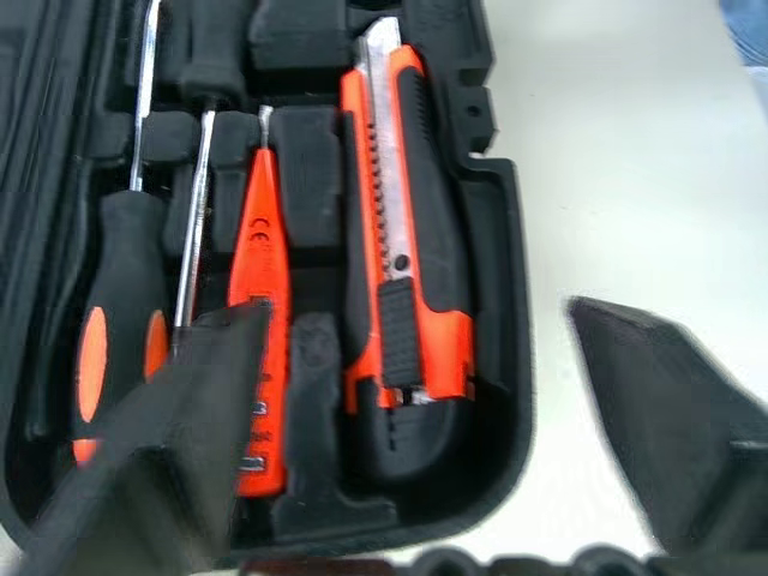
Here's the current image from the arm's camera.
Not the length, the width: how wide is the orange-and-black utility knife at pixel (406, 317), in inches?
1.4
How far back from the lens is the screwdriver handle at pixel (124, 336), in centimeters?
13.1
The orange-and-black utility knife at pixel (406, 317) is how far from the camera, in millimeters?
131
